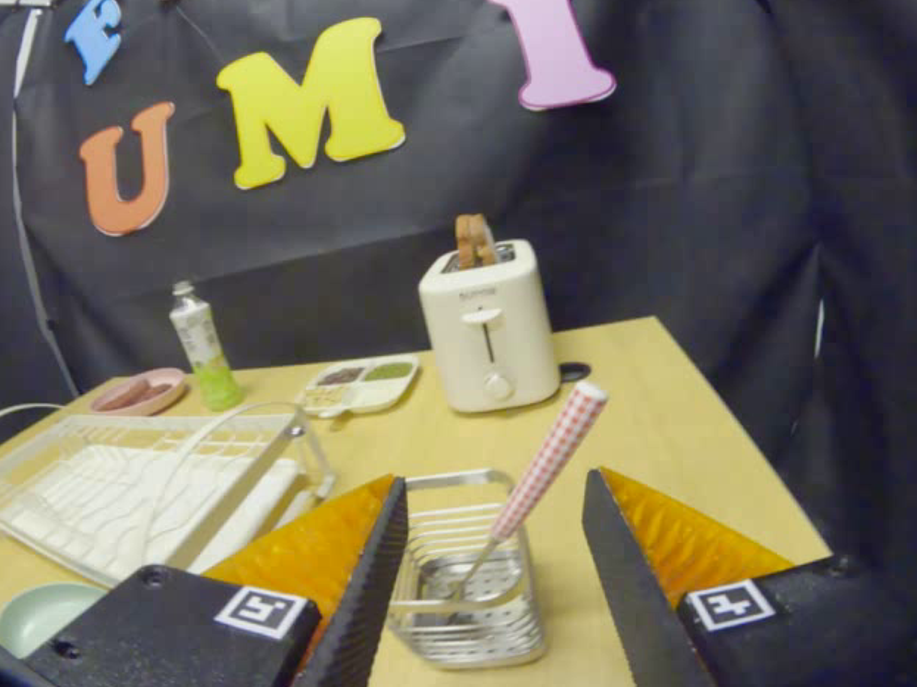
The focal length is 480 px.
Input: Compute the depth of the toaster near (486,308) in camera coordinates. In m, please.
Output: 0.444m.
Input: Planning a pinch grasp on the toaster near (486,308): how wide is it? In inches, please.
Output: It measures about 4.6in.
